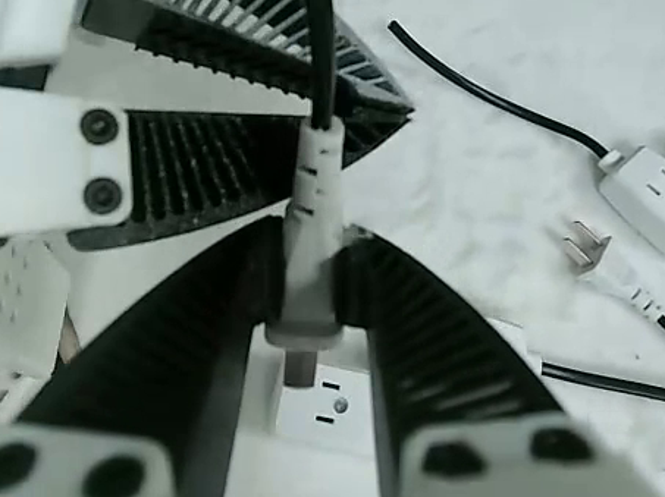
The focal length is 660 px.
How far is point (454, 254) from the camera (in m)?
0.29
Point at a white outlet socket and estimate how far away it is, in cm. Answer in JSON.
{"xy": [331, 417], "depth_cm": 24.0}
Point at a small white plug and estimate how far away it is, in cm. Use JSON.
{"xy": [601, 263], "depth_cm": 28.4}
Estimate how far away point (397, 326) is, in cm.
10.5
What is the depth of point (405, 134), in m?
0.32
